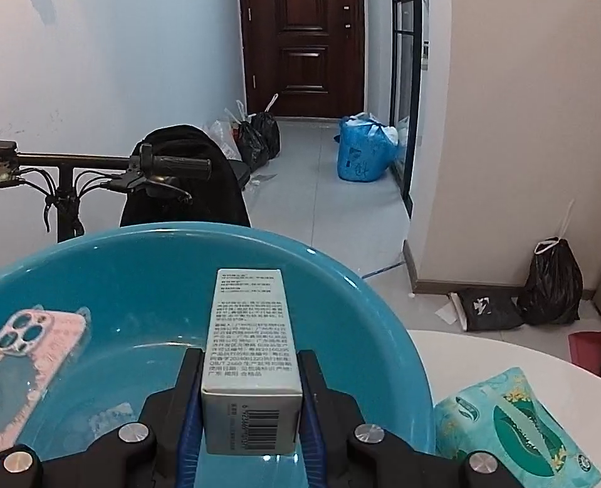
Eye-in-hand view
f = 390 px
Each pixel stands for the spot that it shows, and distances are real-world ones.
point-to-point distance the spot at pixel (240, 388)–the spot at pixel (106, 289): 27 centimetres
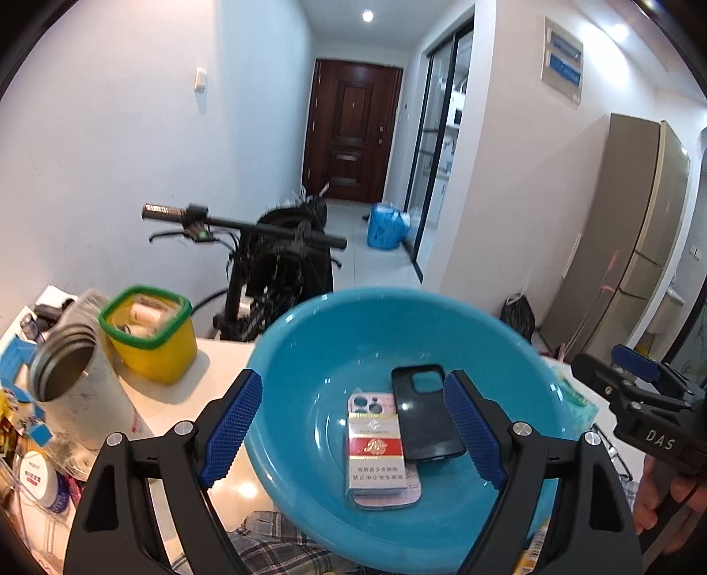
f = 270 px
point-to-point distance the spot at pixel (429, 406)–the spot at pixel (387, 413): 5 centimetres
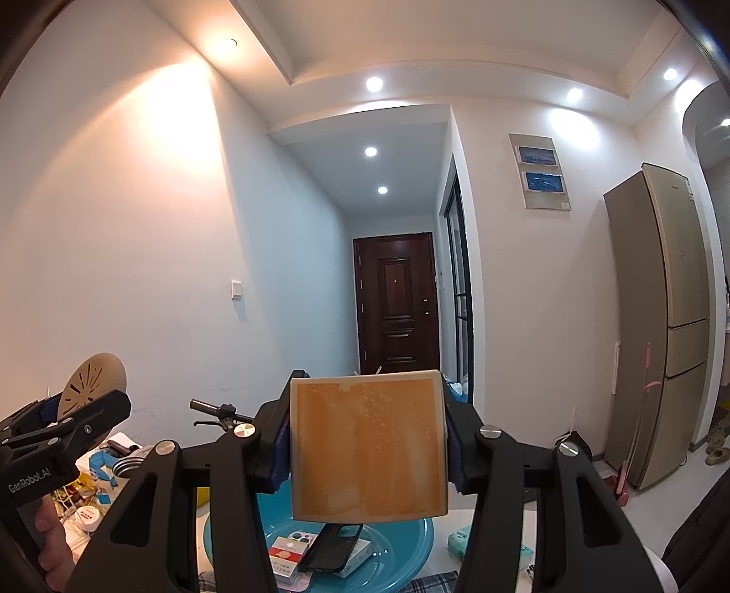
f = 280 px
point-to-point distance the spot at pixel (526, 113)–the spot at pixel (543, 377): 162 centimetres
